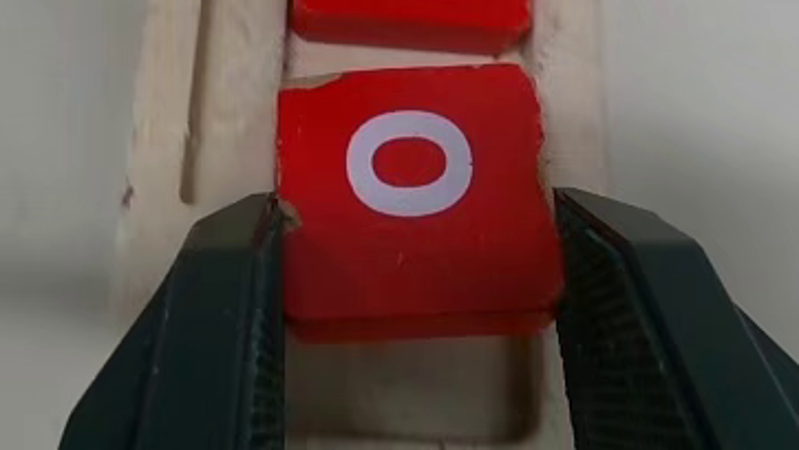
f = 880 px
Operator: Measured side to side, is the small red square tile @ (422, 237) larger than 5 centimeters? True or false?
Robot: false
Operator: Estimate how far from the lens the long pale wooden tray is. No need to be exact.
Robot: 10 centimeters
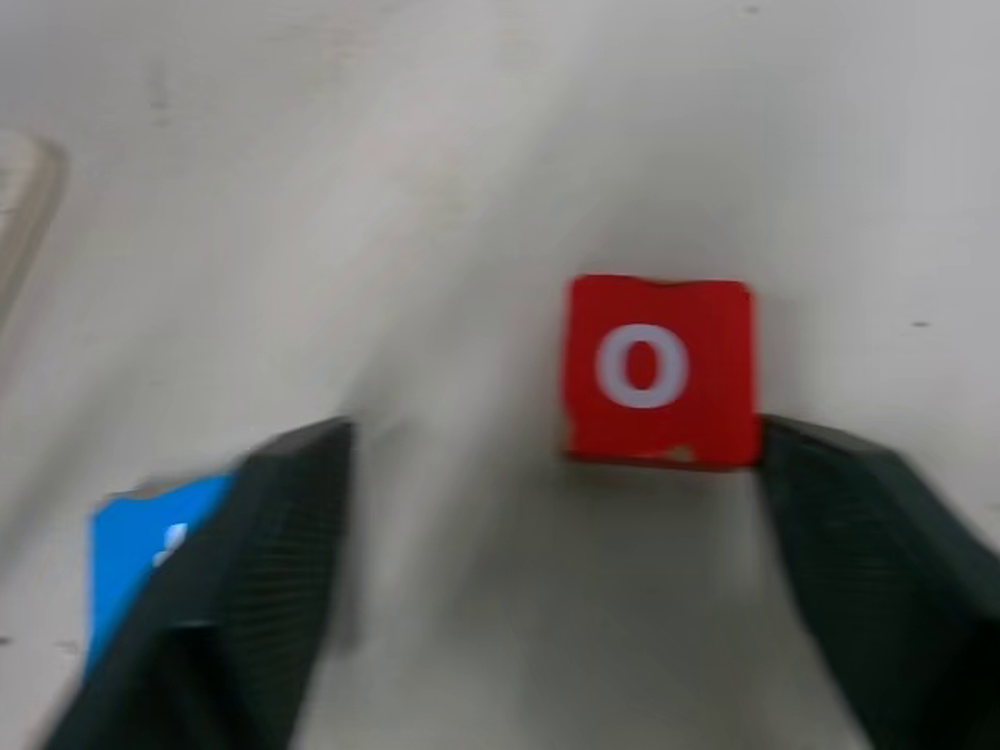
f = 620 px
Operator: Estimate how far from the lens the small red square tile is. No need to be exact.
Robot: 10 centimeters
